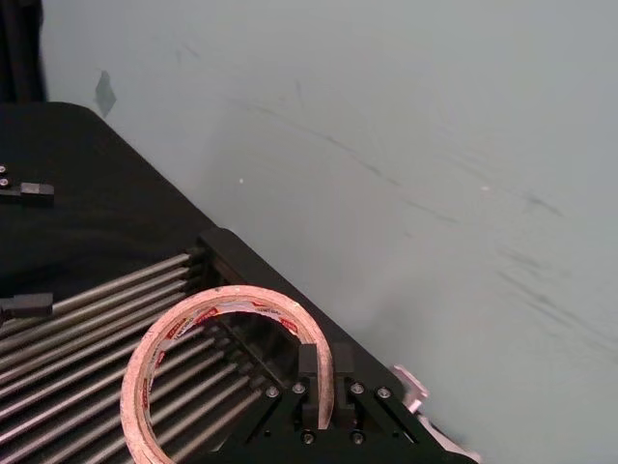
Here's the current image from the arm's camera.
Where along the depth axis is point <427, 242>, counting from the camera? 32.3 centimetres
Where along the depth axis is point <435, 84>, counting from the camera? 28.3 centimetres
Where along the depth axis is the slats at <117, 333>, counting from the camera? 32.1 centimetres
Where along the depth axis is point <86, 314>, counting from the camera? 27.9 centimetres
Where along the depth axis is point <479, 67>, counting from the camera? 26.0 centimetres
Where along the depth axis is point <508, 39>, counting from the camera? 24.5 centimetres
